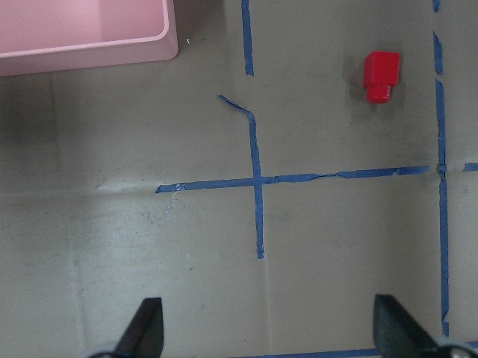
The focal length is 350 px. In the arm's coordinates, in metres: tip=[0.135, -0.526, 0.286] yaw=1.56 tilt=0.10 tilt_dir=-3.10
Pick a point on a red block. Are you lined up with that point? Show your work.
Red block: pixel (381, 72)
Going straight down, the gripper lands at: (252, 221)
Gap right in the picture ≈ 0.154 m
Gap up in the picture ≈ 0.177 m
Picture right, in the arm's axes = (cos(yaw), sin(yaw)) = (cos(1.56), sin(1.56)) = (0.011, 1.000)
Picture up, in the arm's axes = (-sin(yaw), cos(yaw)) = (-1.000, 0.011)
Move = gap right · picture right + gap up · picture up = 0.154 · (0.011, 1.000) + 0.177 · (-1.000, 0.011) = (-0.175, 0.156) m
New position = tip + move = (0.135, -0.526) + (-0.175, 0.156) = (-0.040, -0.370) m
Distance to move = √((-0.175)² + 0.156²) = 0.234 m
Lined up (within 0.02 m)? 0.234 ≥ 0.02, so no
